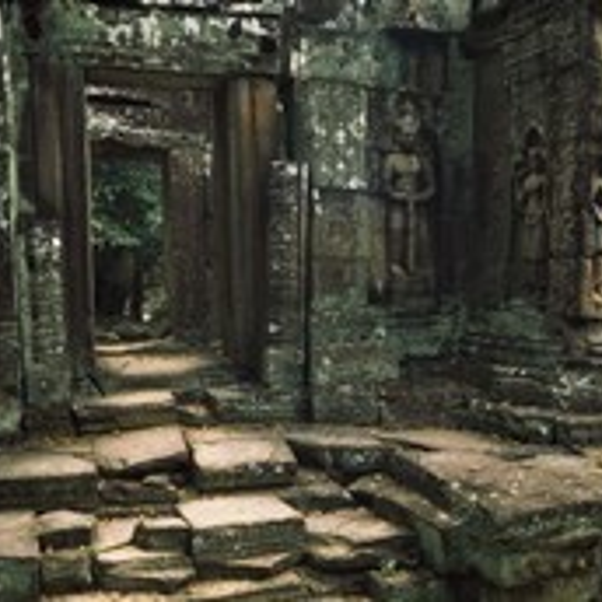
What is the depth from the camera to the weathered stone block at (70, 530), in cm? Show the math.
Opposite edges: (37, 530), (94, 530)
Actual size across the view: about 25.1 cm
Apparent size = 94 - 37 = 57 px
Focal length: about 890 px
Distance from the camera = focal length * actual size / apparent size = 890 * 25.1 / 57 = 391.9 cm
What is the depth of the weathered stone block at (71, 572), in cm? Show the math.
Opposite edges: (40, 571), (94, 571)
Actual size across the view: about 21.7 cm
Apparent size = 94 - 40 = 54 px
Distance from the camera = focal length * actual size / apparent size = 890 * 21.7 / 54 = 357.6 cm
